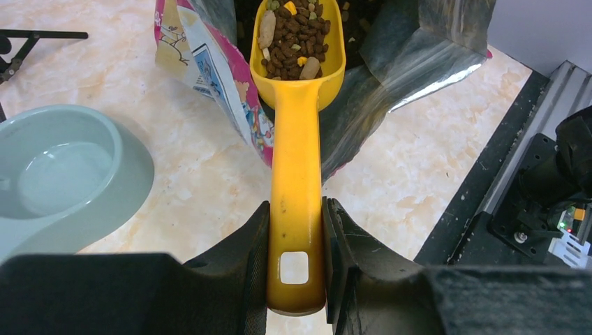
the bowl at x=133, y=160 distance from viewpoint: 0.320 metres
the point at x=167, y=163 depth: 0.360 metres
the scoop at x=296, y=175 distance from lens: 0.130 metres
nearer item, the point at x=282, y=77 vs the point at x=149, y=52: the point at x=282, y=77
